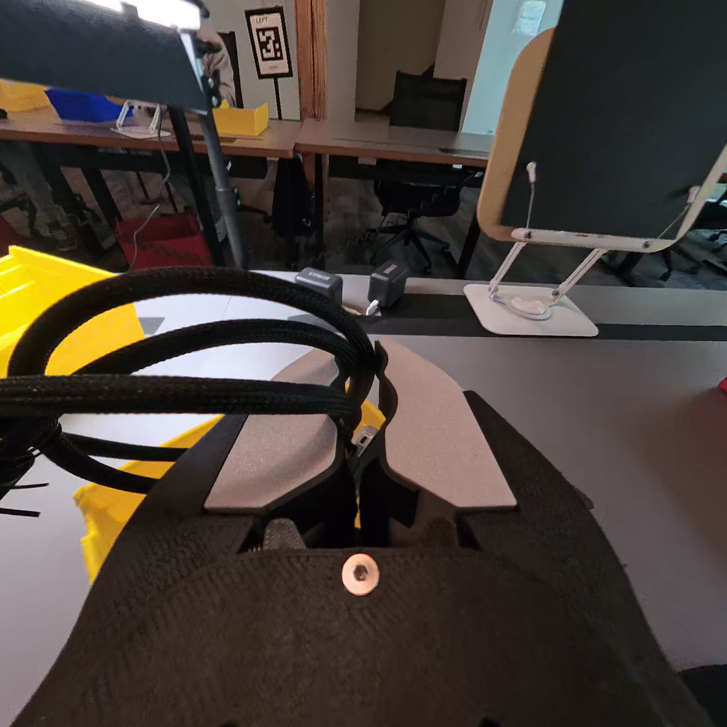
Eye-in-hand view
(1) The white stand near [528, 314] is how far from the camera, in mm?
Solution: approximately 585 millimeters
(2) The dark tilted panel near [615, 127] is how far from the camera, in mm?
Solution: approximately 407 millimeters
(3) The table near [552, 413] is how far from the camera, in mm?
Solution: approximately 427 millimeters
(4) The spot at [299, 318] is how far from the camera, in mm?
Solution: approximately 532 millimeters
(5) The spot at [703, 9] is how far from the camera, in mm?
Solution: approximately 356 millimeters
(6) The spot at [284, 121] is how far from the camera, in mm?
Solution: approximately 1820 millimeters
